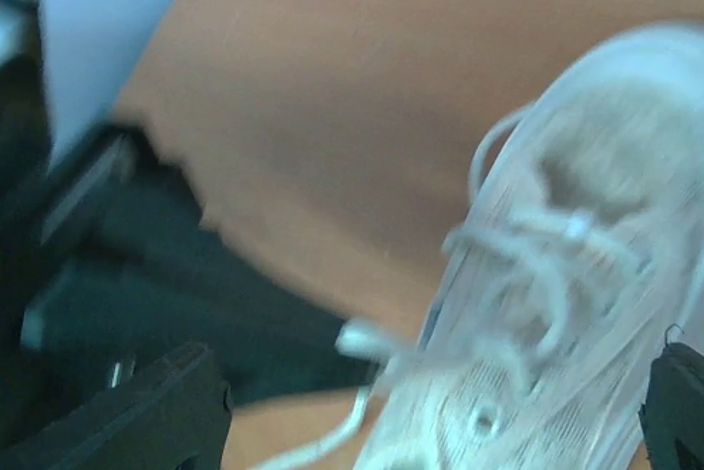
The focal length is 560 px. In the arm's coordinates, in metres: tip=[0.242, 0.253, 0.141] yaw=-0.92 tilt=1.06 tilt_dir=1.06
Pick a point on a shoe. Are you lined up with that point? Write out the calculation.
Shoe: pixel (610, 289)
Where the gripper would land if lowered straight down: (600, 409)
Gap right in the picture ≈ 0.007 m
Gap up in the picture ≈ 0.032 m
Picture right, in the arm's axes = (cos(yaw), sin(yaw)) = (cos(-0.92), sin(-0.92)) = (0.606, -0.796)
Picture up, in the arm's axes = (-sin(yaw), cos(yaw)) = (0.796, 0.606)
Move = gap right * picture right + gap up * picture up = 0.007 * (0.606, -0.796) + 0.032 * (0.796, 0.606) = (0.030, 0.014) m
Target = tip + move = (0.242, 0.253) + (0.030, 0.014) = (0.272, 0.267) m
Length of the move = sqrt(0.030^2 + 0.014^2) = 0.033 m
Lined up (within 0.02 m)? 0.033 >= 0.02, so no
